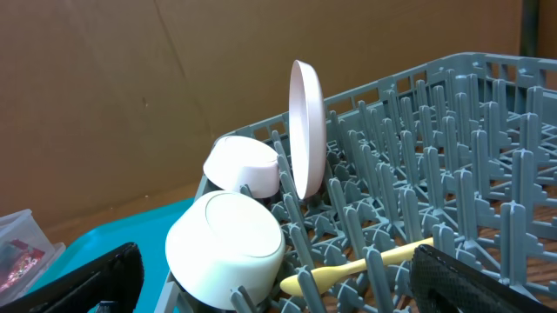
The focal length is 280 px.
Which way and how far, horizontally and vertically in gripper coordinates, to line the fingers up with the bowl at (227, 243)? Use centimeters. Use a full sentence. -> The in-plane displacement from the gripper axis to the bowl at (227, 243) amounts to 4.2 cm left and 9.8 cm down.
